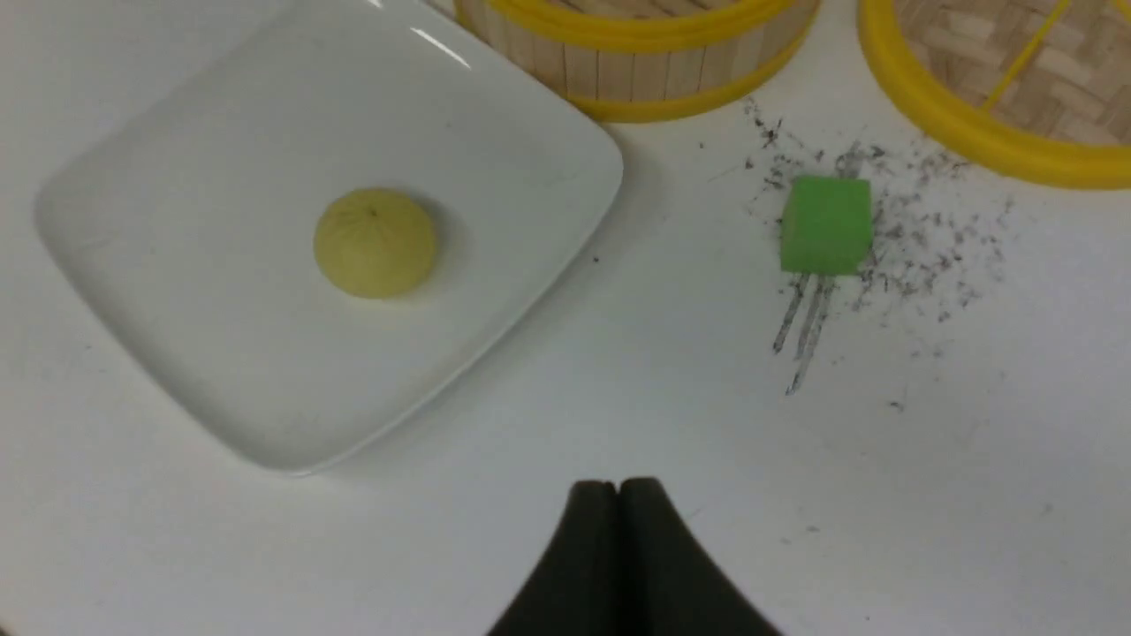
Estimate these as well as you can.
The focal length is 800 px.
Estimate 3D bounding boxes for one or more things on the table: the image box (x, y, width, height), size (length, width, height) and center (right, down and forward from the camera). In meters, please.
green block: [781, 177, 92, 99], [0.038, 0.035, 0.035], [0.123, -0.042, 0.388] m

